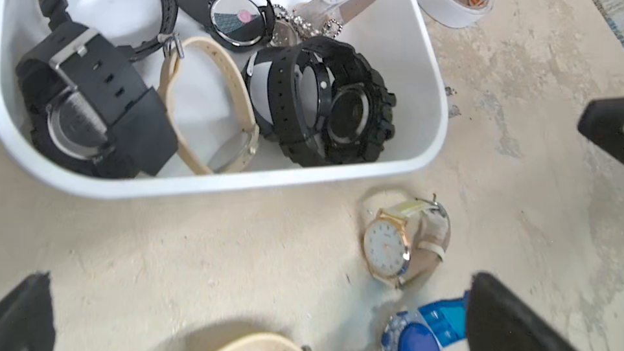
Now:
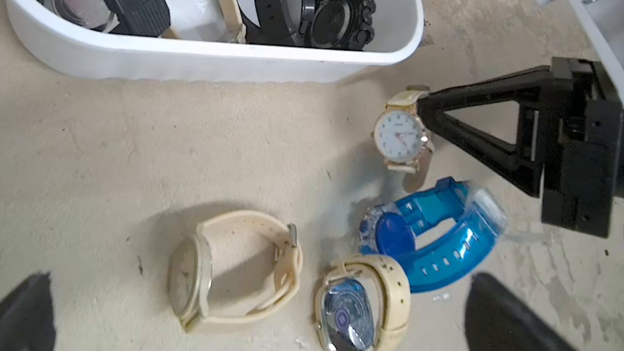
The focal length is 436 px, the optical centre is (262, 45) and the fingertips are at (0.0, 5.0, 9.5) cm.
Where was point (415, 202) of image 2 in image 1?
[441, 311]
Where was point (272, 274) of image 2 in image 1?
out of view
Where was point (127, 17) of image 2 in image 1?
[131, 155]
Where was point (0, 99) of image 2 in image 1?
[8, 223]
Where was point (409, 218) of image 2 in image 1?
[435, 328]
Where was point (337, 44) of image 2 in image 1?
[356, 140]
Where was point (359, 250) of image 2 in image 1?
out of view
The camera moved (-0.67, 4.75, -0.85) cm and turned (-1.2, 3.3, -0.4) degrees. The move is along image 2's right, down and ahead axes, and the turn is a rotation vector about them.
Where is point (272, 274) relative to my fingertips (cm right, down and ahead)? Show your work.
Same point in image 1: out of view, so can't triangulate
Estimated depth ≈ 22.7 cm
Right of the camera ≈ 0.5 cm
Down from the camera ≈ 11.2 cm
From the fingertips = (right, down, depth) − fingertips = (0.5, 11.2, 22.7) − (0.0, 5.0, 9.5) = (0.5, 6.2, 13.2) cm
Is that point where the fingertips would close? no
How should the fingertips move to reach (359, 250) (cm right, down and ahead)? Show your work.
Same point in image 1: out of view, so can't triangulate
Estimated depth ≈ 25.0 cm
Right of the camera ≈ 5.6 cm
Down from the camera ≈ 11.0 cm
From the fingertips = (right, down, depth) − fingertips = (5.6, 11.0, 25.0) − (0.0, 5.0, 9.5) = (5.6, 6.0, 15.5) cm
Is that point where the fingertips would close? no
